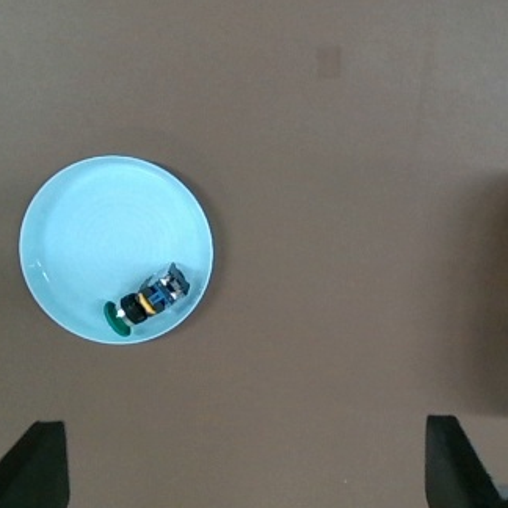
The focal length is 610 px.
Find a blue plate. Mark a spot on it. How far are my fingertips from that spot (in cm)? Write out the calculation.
Where the fingertips would meet: at (250, 430), depth ≈ 16.4 cm
Blue plate: at (112, 218), depth ≈ 59.2 cm
Ahead = object depth − fingertip depth = 59.2 − 16.4 = 42.8 cm
Right of the fingertips ≈ -16.2 cm
Down from the fingertips ≈ -4.5 cm
Total distance = √(ahead² + right² + down²) = √(42.8² + (-16.2)² + (-4.5)²) = 46.0 cm
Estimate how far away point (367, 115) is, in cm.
58.6
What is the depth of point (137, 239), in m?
0.59
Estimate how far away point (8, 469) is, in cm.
12.4
